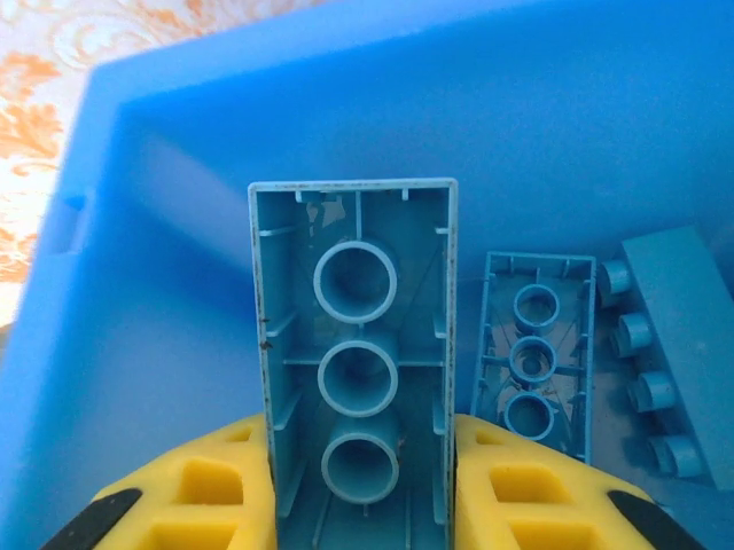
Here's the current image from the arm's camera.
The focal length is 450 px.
**Question:** What's the left-right, up-down, front-back correction to get the jaws on the light blue lego at (356, 257)?
**Answer:** 3mm to the left, 37mm up, 11mm forward

